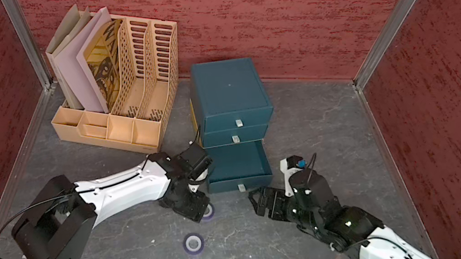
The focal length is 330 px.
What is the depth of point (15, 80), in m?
1.06
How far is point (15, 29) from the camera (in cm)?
105.9
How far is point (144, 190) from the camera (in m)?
0.57
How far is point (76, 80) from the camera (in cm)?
95.8
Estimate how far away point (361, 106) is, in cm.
120.4
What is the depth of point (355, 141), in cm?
107.4
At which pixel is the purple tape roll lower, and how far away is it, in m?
(193, 243), 0.857 m
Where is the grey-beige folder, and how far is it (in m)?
(76, 19), 0.968 m
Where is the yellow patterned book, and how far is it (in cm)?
(102, 56), 98.7 cm
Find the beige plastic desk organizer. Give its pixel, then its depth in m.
(150, 56), 1.120 m
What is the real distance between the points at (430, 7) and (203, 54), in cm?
68.2
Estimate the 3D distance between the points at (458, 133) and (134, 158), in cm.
87.9
